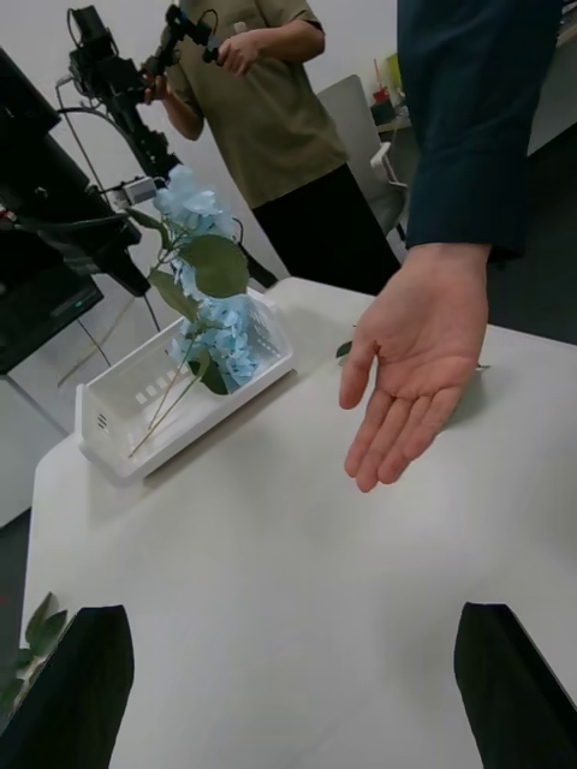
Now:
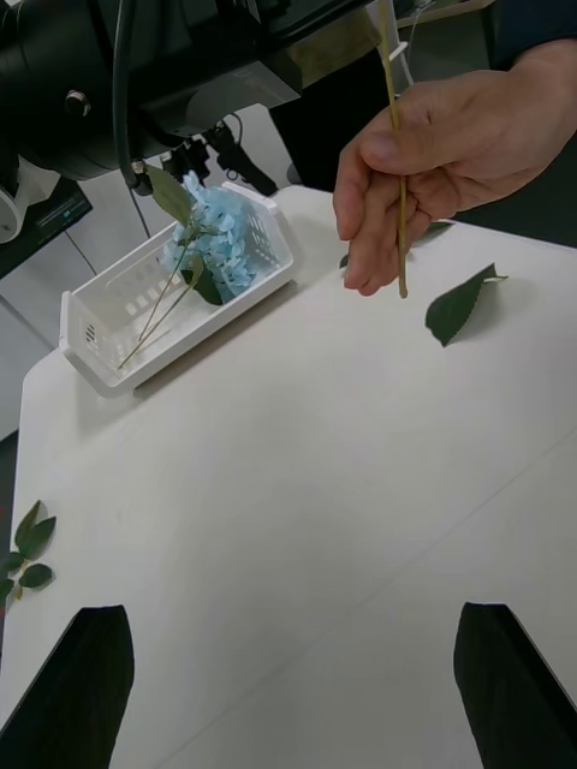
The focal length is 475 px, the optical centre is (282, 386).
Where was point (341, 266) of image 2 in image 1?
[339, 355]
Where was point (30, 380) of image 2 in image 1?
[43, 468]
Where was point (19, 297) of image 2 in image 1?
[32, 382]
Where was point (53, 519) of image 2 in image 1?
[64, 613]
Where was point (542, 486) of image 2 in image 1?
[533, 571]
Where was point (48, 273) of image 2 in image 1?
[60, 359]
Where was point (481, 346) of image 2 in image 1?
[469, 433]
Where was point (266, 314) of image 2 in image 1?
[269, 402]
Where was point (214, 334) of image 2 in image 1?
[220, 422]
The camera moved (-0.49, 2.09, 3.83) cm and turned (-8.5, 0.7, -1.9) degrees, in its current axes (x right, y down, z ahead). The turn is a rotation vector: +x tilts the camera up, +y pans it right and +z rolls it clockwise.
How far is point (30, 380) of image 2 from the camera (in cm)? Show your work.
Same point in image 1: (43, 468)
Lens distortion: small
With the camera's turn undone = (43, 468) rotated by (8.5, -0.7, 1.9) degrees = (37, 389)
Shift in y = 389 - 380 = 9 px, too small to triangulate
Depth by eye ≈ 97.0 cm
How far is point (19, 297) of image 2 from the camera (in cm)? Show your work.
Same point in image 1: (32, 382)
Lens distortion: small
With the camera's turn undone = (32, 382) rotated by (8.5, -0.7, 1.9) degrees = (22, 302)
Shift in y = 302 - 297 = 5 px, too small to triangulate
Depth by eye ≈ 211.9 cm
